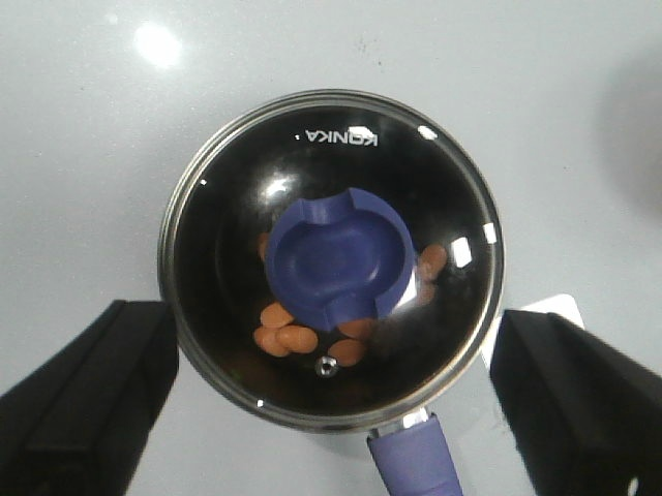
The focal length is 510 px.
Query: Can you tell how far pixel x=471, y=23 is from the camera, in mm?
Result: about 356 mm
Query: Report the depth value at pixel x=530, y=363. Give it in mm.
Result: about 89 mm
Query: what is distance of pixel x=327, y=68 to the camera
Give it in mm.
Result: about 351 mm
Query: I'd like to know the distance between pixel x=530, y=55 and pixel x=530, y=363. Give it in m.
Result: about 0.320 m
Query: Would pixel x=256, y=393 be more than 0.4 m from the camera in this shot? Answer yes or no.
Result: no
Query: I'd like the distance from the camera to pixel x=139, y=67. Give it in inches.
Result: about 13.6 in
